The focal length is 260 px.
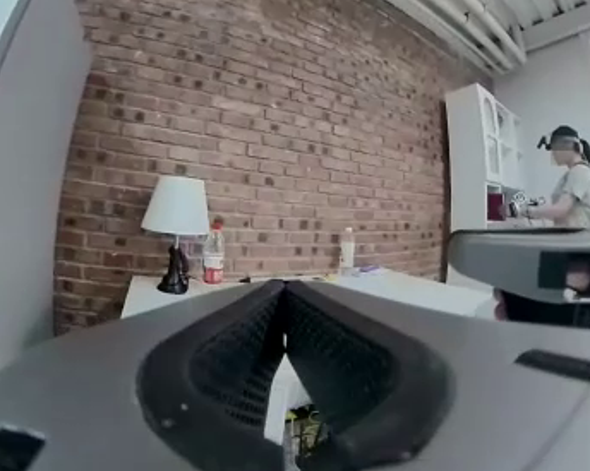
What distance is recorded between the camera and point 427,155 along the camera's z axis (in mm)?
1571

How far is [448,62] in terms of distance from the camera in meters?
1.687

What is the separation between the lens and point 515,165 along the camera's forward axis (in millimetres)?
1781

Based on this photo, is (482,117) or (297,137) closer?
(297,137)

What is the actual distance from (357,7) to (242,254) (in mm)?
1578

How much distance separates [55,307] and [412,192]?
1.806m

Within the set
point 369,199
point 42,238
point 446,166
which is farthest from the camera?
point 446,166

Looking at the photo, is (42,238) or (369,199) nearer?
(42,238)

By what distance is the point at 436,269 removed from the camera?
1722 millimetres

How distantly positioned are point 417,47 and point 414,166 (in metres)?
0.943

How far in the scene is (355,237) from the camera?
52.02 inches

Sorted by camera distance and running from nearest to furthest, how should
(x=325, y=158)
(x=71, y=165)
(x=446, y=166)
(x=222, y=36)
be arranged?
(x=71, y=165) → (x=222, y=36) → (x=325, y=158) → (x=446, y=166)

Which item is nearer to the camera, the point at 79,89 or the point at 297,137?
the point at 79,89

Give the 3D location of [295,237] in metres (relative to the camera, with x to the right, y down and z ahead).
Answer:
(0.004, 0.009, 1.149)

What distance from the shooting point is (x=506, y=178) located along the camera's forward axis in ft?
5.494

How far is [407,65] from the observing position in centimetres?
141.9

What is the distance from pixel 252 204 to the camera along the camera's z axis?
1032mm

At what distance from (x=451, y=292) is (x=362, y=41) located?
1.385m

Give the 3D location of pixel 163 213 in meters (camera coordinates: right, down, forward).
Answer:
(-0.370, -0.049, 0.688)

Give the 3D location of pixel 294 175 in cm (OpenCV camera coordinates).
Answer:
(-0.2, -25.7, 110.3)

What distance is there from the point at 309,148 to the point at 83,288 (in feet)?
3.495

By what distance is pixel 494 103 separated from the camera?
4.884 ft

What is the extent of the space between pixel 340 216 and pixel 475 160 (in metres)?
1.037
